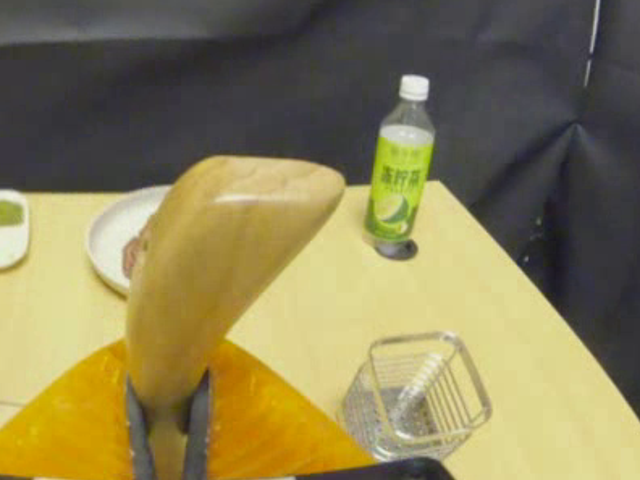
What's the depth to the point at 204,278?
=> 0.091 metres
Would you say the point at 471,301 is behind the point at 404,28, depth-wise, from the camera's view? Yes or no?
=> no
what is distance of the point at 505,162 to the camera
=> 0.990 metres
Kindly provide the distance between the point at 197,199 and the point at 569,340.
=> 0.548 metres
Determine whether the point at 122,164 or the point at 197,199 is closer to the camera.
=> the point at 197,199
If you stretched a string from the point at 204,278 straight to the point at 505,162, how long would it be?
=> 0.997 metres
